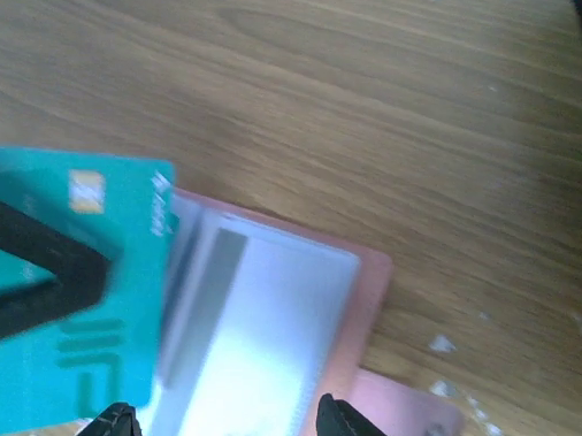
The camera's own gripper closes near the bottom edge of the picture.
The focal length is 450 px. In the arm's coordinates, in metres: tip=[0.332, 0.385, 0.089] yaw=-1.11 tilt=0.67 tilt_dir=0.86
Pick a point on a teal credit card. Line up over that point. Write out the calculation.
Teal credit card: pixel (53, 374)
Spot straight below the gripper: (287, 390)
Offset right in the image ≈ -0.063 m
Offset up in the image ≈ 0.008 m
Image right, in the arm's axes = (cos(yaw), sin(yaw)) = (cos(-1.11), sin(-1.11)) = (0.445, -0.896)
Image up, in the arm's axes = (-sin(yaw), cos(yaw)) = (0.896, 0.445)
Move = offset right × image right + offset up × image up = -0.063 × (0.445, -0.896) + 0.008 × (0.896, 0.445) = (-0.021, 0.060) m
Target = tip + move = (0.332, 0.385) + (-0.021, 0.060) = (0.311, 0.445) m
Distance to move = √((-0.021)² + 0.060²) = 0.064 m
Already lined up (within 0.02 m)? 0.064 ≥ 0.02, so no
